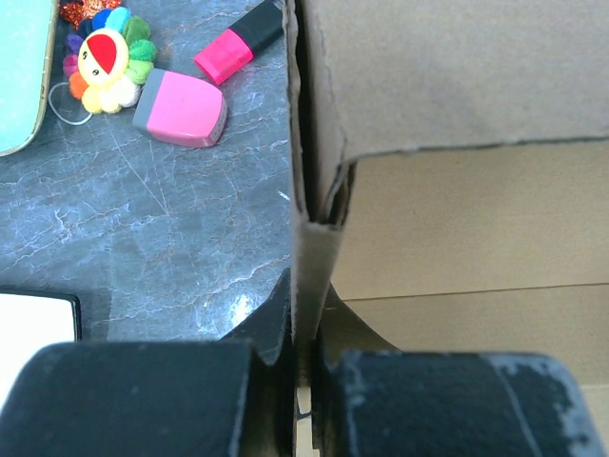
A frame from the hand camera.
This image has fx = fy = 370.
1. Which of the surface at column 181, row 192 and the surface at column 548, row 343 is at the front, depth-wise? Return JSON.
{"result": "surface at column 548, row 343"}
2. Which one is deeper in the image, the surface at column 74, row 304 or the surface at column 97, row 41? Return JSON.
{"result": "surface at column 97, row 41"}
3. How far does the surface at column 506, row 228 sit from the surface at column 582, row 333 (cm)? Return JSON.
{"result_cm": 10.4}
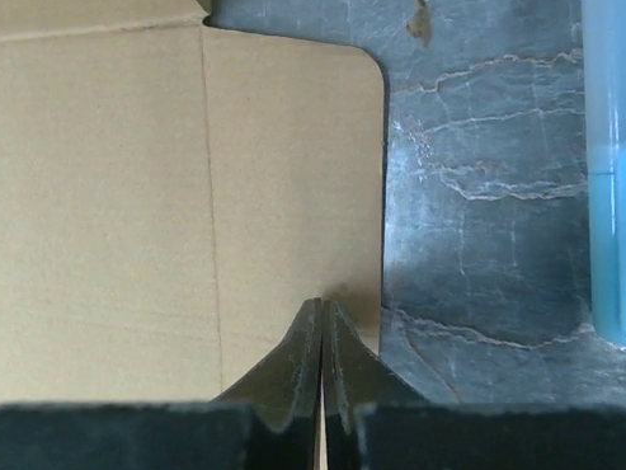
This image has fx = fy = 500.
4. Which of the surface at column 90, row 150 and the surface at column 519, row 194 is at the front, depth-wise? Return JSON.
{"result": "surface at column 519, row 194"}
5. Which one is deeper in the image, the surface at column 83, row 74 or the surface at column 325, row 66? Return JSON.
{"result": "surface at column 83, row 74"}
6. How far does the surface at column 325, row 66 sit from the surface at column 142, row 168 (cm)? Return JSON.
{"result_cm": 7.1}
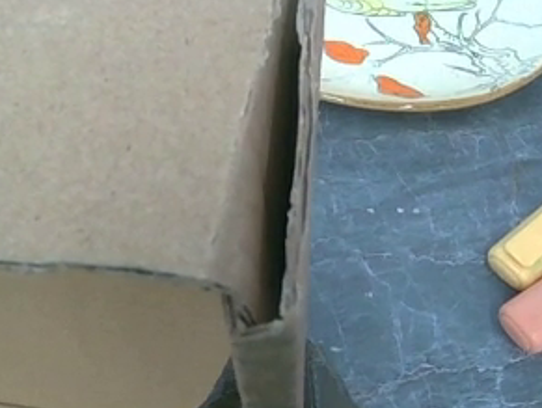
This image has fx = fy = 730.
7. How far does the surface at column 58, row 108 sit from the surface at column 241, row 79 (cm)? Return JSON.
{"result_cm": 2.1}
